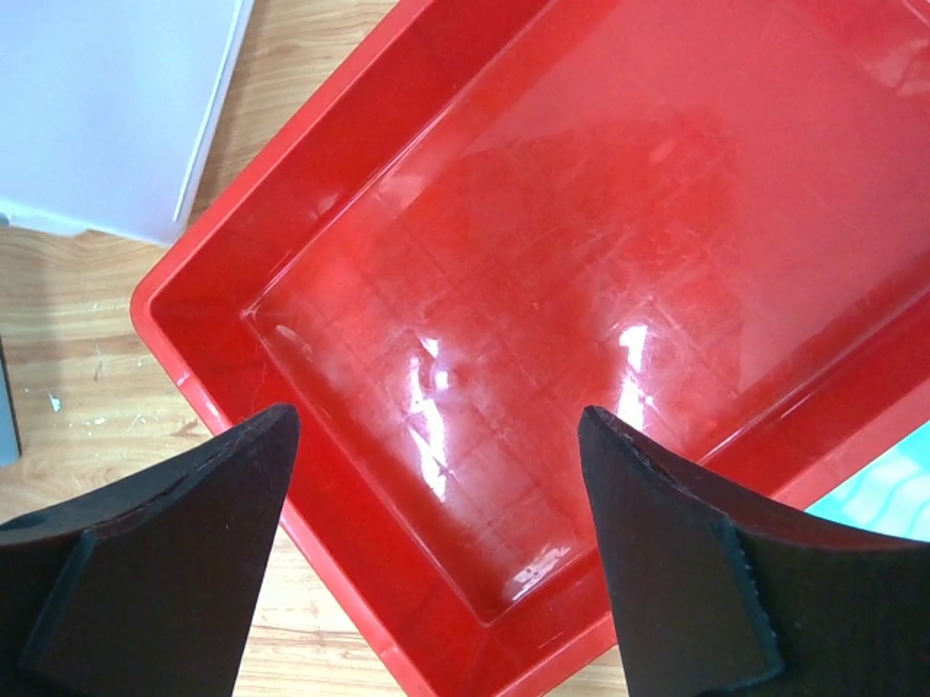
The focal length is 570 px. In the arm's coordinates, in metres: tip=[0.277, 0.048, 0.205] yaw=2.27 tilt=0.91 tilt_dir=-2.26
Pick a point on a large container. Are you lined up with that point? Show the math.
Large container: at (647, 209)
Going straight down, the gripper lands at: (520, 384)
Error right in the image ≈ 0.072 m
Error up in the image ≈ 0.099 m
Image right, in the arm's axes = (cos(yaw), sin(yaw)) = (cos(2.27), sin(2.27)) = (-0.644, 0.765)
Image up, in the arm's axes = (-sin(yaw), cos(yaw)) = (-0.765, -0.644)
Move = error right × image right + error up × image up = 0.072 × (-0.644, 0.765) + 0.099 × (-0.765, -0.644) = (-0.122, -0.009) m
New position = tip + move = (0.277, 0.048) + (-0.122, -0.009) = (0.155, 0.039) m
Distance to move = √((-0.122)² + (-0.009)²) = 0.122 m
Lined up (within 0.02 m)? 0.122 ≥ 0.02, so no
